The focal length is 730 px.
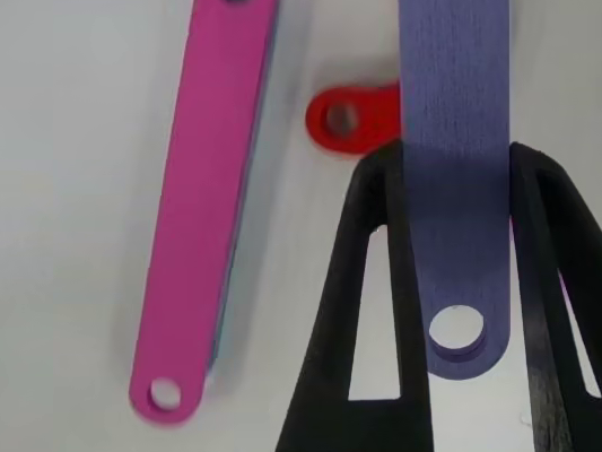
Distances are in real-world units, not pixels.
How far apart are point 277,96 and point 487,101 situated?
87 millimetres

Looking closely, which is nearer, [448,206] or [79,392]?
[448,206]

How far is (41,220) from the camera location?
220 millimetres

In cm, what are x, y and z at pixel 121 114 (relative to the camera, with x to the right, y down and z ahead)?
(-4.8, -3.1, 20.8)

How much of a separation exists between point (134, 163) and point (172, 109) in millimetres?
19

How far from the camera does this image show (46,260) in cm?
22.2

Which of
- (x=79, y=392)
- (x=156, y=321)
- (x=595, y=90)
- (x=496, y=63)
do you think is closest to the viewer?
(x=496, y=63)

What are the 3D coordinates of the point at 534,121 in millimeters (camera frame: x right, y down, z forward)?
(63, -28, 189)

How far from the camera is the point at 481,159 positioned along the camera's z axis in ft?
0.41

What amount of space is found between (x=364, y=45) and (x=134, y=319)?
103mm

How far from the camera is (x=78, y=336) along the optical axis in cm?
22.6

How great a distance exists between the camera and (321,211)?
0.20 m

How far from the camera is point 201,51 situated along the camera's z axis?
189 millimetres

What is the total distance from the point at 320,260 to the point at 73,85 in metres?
0.08

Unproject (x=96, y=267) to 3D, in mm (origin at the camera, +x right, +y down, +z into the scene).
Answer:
(-57, 12, 220)

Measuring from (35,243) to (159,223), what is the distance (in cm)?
4.4

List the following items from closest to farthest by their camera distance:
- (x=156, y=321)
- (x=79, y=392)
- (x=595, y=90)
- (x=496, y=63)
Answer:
(x=496, y=63), (x=595, y=90), (x=156, y=321), (x=79, y=392)

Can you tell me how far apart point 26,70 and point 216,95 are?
57 mm

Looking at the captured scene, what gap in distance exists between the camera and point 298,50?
0.20m

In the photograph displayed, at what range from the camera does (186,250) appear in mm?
201

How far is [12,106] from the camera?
0.700ft

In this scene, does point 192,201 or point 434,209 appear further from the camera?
point 192,201
